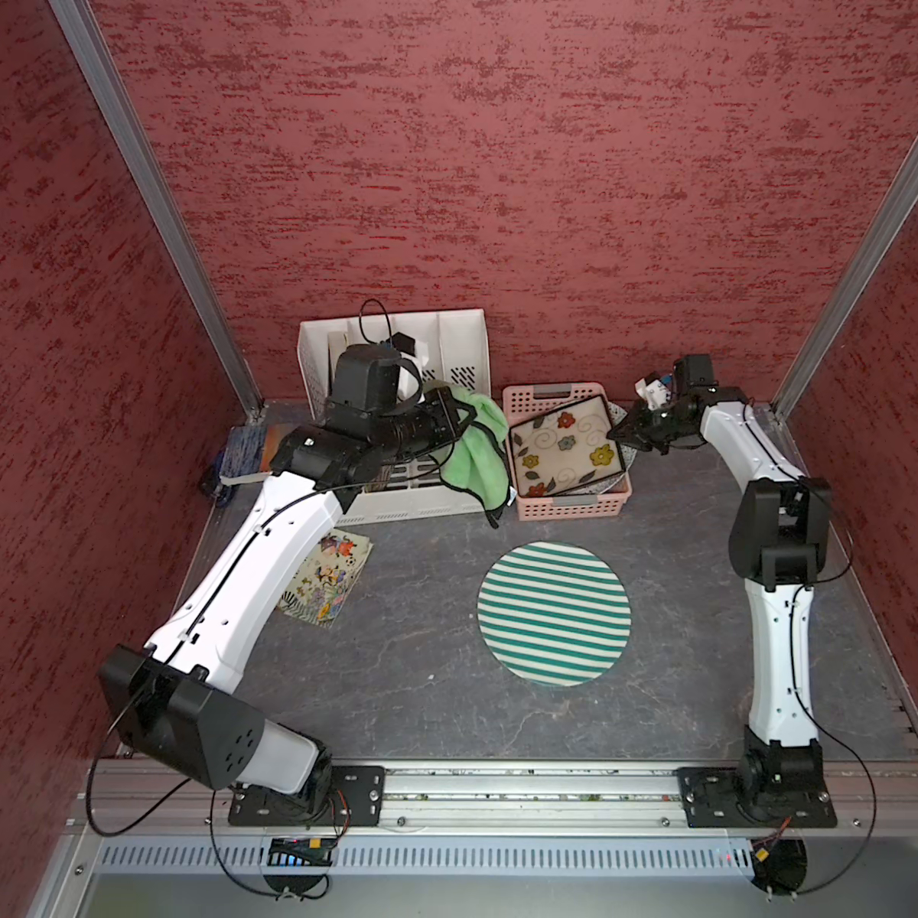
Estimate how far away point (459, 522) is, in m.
1.037
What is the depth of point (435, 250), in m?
0.978
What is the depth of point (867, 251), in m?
0.958
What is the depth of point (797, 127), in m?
0.829
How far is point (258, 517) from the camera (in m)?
0.480
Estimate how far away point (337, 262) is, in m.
1.003
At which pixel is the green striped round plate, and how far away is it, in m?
(551, 614), 0.924 m
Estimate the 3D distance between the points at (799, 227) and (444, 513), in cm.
80.2
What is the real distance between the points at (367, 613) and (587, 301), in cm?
69.5
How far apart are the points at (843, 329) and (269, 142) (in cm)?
106.4
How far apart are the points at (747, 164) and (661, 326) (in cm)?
32.1
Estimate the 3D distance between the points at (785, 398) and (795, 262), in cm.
33.1
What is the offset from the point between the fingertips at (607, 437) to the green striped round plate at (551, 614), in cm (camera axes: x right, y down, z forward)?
-11.9, 30.0, -12.4
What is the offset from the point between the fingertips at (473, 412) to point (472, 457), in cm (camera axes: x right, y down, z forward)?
-0.3, 6.1, 2.3
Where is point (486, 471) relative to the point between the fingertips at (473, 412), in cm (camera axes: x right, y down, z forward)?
1.7, 8.0, 2.5
